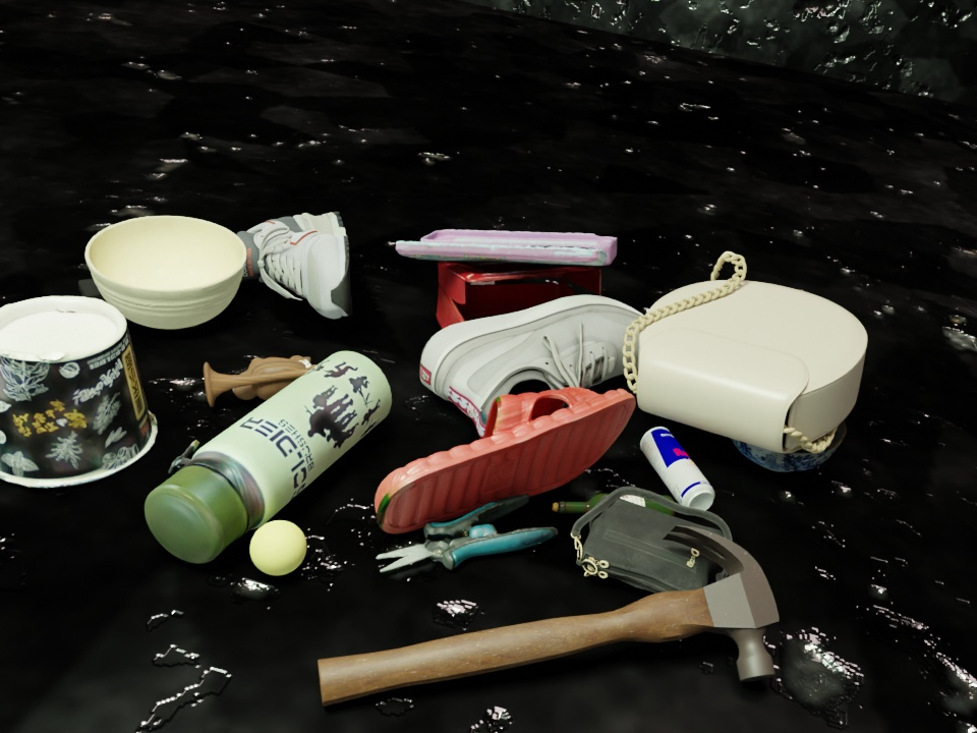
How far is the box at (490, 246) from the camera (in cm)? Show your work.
Opposite edges: (393, 243), (616, 251)
Real span parallel to the image plane ≈ 23.6 cm
Span in the image = √((616 − 393)² + (251 − 243)²) = 223 px
Focal length ≈ 930 px
Depth = focal length × real span ÷ span in the image = 930 × 23.6 ÷ 223 = 98.4 cm
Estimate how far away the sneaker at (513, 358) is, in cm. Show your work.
Opposite edges: (435, 395), (637, 309)
Real span parallel to the image plane ≈ 21.6 cm
Span in the image = √((637 − 435)² + (395 − 309)²) = 220 px
Depth = focal length × real span ÷ span in the image = 930 × 21.6 ÷ 220 = 91.3 cm
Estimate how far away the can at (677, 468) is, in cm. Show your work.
Opposite edges: (647, 430), (707, 510)
Real span parallel to the image plane ≈ 9.1 cm
Span in the image = √((707 − 647)² + (510 − 430)²) = 100 px
Depth = focal length × real span ÷ span in the image = 930 × 9.1 ÷ 100 = 84.6 cm
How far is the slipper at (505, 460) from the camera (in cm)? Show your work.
Opposite edges: (377, 486), (633, 411)
Real span parallel to the image plane ≈ 22.5 cm
Span in the image = √((633 − 377)² + (486 − 411)²) = 267 px
Depth = focal length × real span ÷ span in the image = 930 × 22.5 ÷ 267 = 78.4 cm
